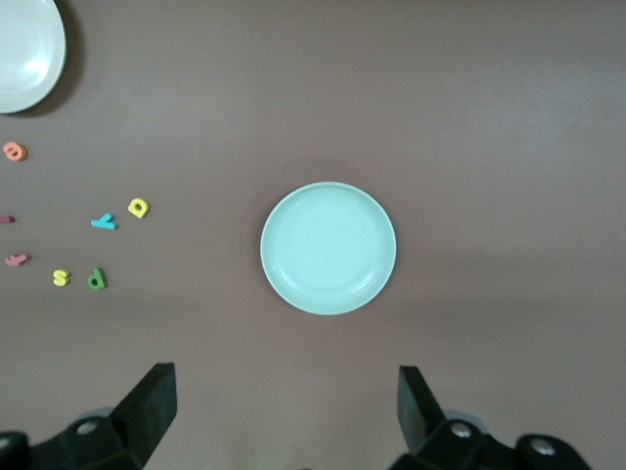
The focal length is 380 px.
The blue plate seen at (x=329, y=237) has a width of 19.8 cm.
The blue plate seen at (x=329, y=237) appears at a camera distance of 57.1 cm.
